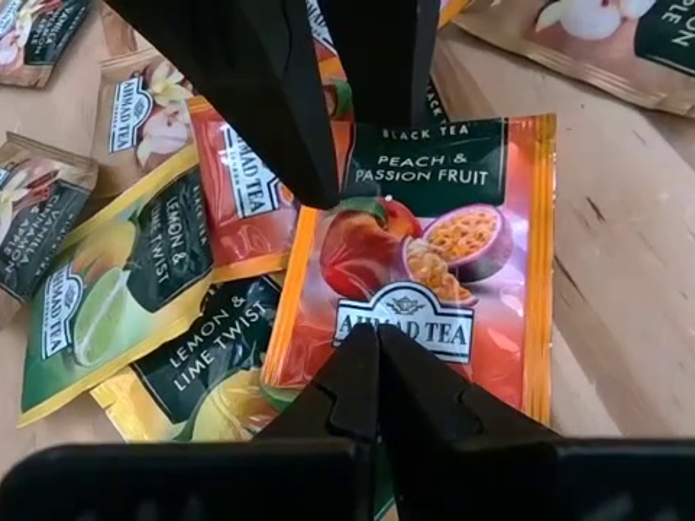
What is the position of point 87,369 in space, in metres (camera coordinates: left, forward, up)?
(0.072, 0.127, -0.030)

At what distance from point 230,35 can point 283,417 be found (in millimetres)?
68

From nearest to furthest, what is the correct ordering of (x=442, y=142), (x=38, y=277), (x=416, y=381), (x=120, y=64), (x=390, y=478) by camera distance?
(x=416, y=381)
(x=390, y=478)
(x=442, y=142)
(x=38, y=277)
(x=120, y=64)

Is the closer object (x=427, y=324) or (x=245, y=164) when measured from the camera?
(x=427, y=324)

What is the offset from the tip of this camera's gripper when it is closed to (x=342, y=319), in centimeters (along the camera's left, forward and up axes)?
(0.9, 0.4, 0.4)

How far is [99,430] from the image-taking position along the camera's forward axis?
0.126m

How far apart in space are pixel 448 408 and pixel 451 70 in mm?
105

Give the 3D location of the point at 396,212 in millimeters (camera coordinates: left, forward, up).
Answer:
(-12, 120, 12)

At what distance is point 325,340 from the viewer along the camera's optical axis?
0.113m

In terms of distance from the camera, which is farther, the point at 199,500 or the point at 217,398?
the point at 217,398

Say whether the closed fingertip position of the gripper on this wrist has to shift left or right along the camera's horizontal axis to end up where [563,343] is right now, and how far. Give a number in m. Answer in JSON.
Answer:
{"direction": "right", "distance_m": 0.038}

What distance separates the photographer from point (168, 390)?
0.121 m

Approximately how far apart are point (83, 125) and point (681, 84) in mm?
191

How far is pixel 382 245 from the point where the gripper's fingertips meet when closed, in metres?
0.024

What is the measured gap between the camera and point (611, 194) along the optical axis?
4.34 inches

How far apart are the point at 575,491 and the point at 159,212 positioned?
13.2cm

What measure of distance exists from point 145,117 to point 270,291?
0.086 m

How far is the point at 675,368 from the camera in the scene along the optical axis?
0.308ft

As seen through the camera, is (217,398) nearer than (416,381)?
No

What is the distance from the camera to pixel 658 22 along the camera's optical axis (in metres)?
0.121

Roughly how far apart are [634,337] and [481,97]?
7.3cm

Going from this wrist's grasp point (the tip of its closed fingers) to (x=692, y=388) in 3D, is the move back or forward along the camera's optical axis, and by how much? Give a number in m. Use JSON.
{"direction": "back", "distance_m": 0.017}

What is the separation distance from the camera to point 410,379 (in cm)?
7.6

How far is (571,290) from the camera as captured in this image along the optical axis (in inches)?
4.13

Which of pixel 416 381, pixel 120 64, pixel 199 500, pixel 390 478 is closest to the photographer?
pixel 199 500

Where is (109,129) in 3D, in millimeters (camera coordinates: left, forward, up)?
(87, 167, 48)

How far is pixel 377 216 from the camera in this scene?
4.75 inches
